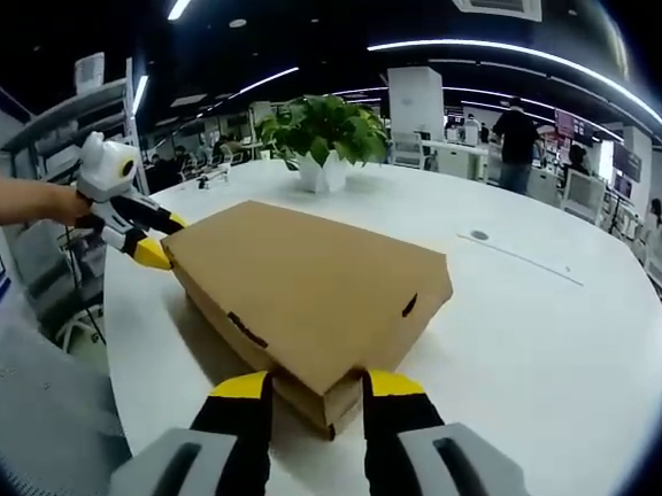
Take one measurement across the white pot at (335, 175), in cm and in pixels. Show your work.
True size ≈ 14.1 cm
Opposite edges: (300, 175), (347, 170)
Apparent size = √((347 − 300)² + (175 − 170)²) = 47 px
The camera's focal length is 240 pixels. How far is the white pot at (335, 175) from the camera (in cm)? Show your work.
Depth = focal length × true size ÷ apparent size = 240 × 14.1 ÷ 47 = 72.0 cm
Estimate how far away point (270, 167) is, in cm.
129.5
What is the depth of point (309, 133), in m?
0.550
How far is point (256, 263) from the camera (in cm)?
18.7
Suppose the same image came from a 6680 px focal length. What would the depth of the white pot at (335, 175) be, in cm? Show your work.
Depth = focal length × true size ÷ apparent size = 6680 × 14.1 ÷ 47 = 2004.0 cm
